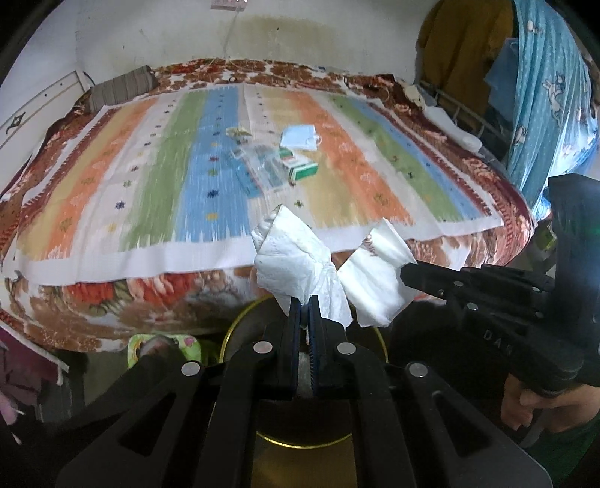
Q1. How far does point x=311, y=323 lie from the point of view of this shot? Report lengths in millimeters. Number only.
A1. 97

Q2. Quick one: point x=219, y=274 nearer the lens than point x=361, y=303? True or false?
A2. false

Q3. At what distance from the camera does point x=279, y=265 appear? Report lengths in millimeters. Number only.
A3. 145

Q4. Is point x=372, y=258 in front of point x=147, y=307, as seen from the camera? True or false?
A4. true

